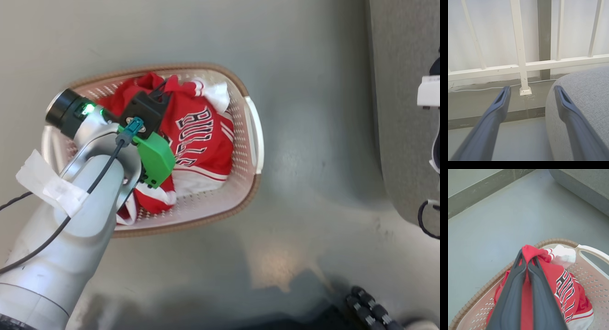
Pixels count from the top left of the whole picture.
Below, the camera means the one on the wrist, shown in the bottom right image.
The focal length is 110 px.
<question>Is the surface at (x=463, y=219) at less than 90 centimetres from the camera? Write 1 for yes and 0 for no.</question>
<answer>1</answer>
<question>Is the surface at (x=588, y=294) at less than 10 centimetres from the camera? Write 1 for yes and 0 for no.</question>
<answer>0</answer>
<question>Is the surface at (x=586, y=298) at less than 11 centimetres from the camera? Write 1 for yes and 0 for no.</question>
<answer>0</answer>
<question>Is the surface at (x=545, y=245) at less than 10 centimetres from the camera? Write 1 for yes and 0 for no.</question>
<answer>0</answer>
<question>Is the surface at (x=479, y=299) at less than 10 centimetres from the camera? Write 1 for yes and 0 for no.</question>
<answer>0</answer>
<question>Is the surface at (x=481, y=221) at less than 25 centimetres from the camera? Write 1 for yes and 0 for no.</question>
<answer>0</answer>
